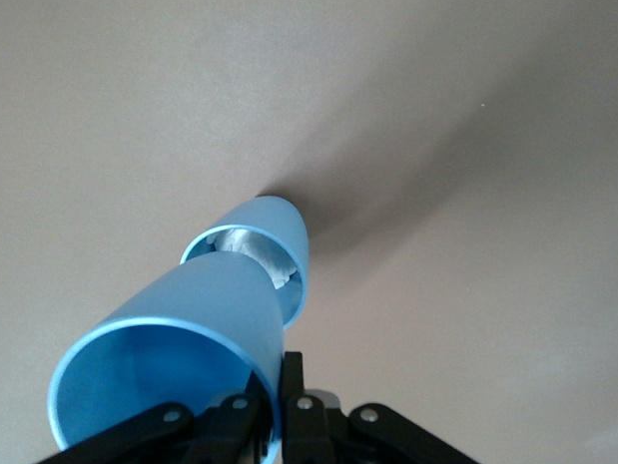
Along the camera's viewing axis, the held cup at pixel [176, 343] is 0.19 m out.
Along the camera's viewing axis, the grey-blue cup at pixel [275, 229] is 0.23 m out.
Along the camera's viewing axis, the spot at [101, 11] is 0.28 m out.
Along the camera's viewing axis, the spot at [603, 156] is 0.28 m out.
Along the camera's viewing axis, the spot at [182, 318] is 0.12 m out.
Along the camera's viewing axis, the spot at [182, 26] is 0.28 m out.
